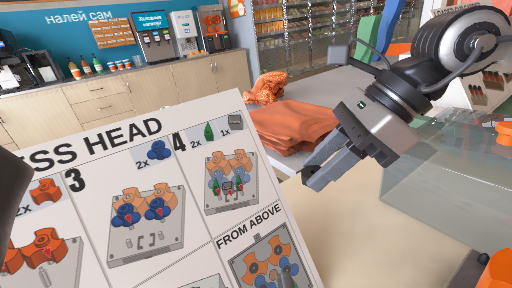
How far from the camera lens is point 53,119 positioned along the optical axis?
8.550ft

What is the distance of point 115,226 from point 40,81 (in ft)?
11.506

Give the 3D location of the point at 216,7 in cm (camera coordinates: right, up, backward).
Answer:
(-60.9, 210.3, -341.3)

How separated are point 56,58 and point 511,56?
4.092 meters

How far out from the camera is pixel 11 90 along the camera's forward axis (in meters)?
2.394

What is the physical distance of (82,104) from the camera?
2713 mm

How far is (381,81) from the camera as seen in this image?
24.7 cm

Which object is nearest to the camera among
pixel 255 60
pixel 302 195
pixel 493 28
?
pixel 493 28

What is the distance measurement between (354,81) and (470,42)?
1.133 metres

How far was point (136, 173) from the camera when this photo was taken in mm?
235

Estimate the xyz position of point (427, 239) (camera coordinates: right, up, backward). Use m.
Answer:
(0.272, -0.152, -0.352)

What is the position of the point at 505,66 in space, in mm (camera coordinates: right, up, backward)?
(236, 73, -210)

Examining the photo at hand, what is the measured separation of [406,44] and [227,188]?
2927mm

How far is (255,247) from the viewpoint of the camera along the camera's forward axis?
27.4 centimetres

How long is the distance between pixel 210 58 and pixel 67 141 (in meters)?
3.488

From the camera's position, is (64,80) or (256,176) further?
(64,80)

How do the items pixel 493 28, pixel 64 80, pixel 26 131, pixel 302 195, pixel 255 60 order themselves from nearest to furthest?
pixel 493 28
pixel 302 195
pixel 26 131
pixel 64 80
pixel 255 60

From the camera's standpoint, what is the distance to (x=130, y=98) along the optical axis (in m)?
2.979

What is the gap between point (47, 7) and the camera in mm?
2743

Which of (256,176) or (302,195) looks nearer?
(256,176)

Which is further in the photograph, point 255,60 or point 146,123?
point 255,60

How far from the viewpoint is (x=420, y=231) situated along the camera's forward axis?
36.6cm

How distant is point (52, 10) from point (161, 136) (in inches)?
152.81
